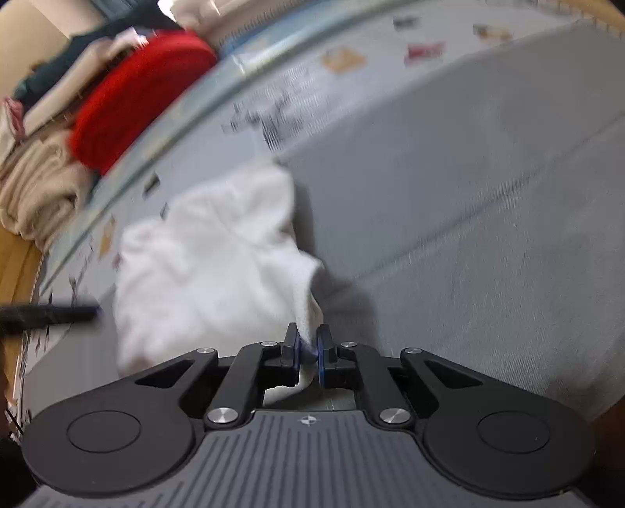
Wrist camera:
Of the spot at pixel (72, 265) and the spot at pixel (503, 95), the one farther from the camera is the spot at pixel (72, 265).
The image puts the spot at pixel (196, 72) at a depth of 28 in.
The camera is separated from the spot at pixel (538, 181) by 7 in.
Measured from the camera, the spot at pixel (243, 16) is 36 in away.
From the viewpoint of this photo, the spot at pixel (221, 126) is 20 in away.
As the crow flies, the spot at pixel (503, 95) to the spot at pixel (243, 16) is 49 in.
